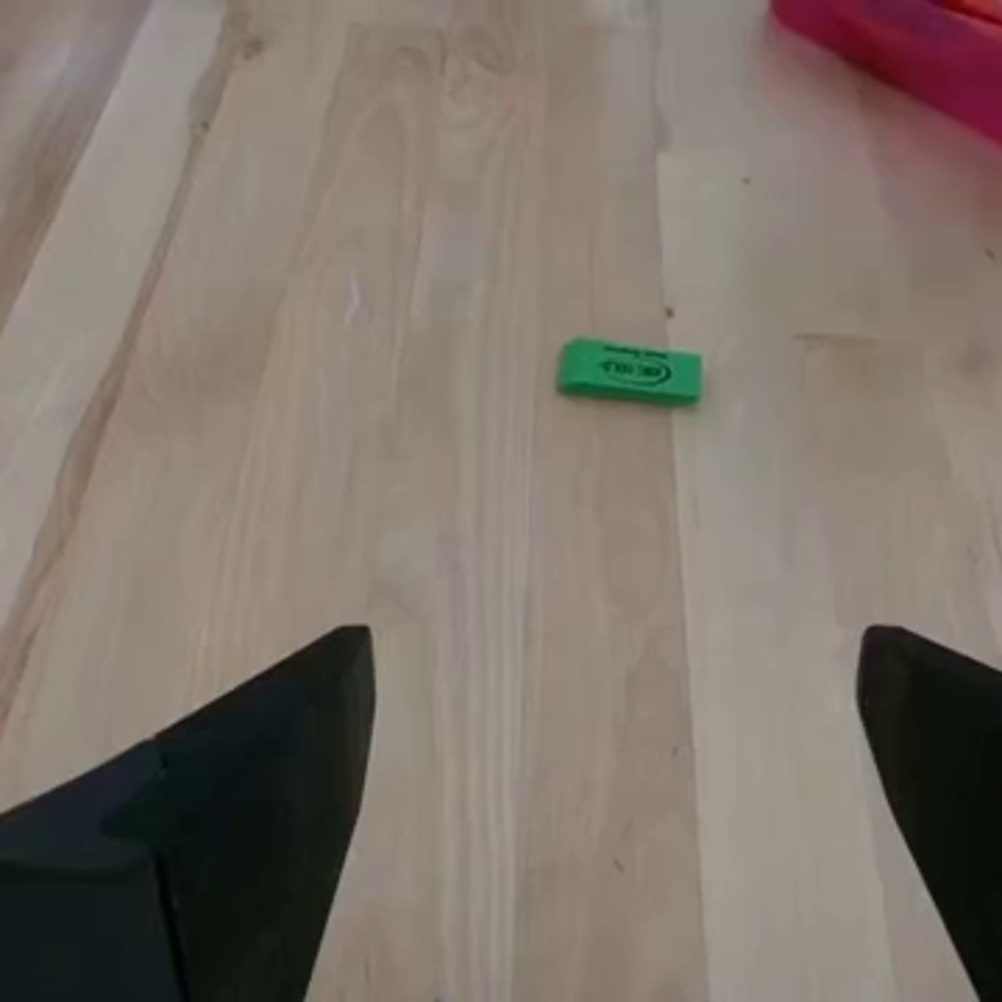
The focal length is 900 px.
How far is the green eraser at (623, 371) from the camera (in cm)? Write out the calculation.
Actual span ≈ 4.8 cm
Edge pixels: (560, 364), (701, 380)
Span in pixels = √((701 - 560)² + (380 - 364)²) = 142 px
Distance from the camera = focal length · actual span / span in pixels = 900 · 4.8 / 142 = 30.4 cm
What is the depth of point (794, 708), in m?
0.25
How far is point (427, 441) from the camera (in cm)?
29.6
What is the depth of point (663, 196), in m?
0.36
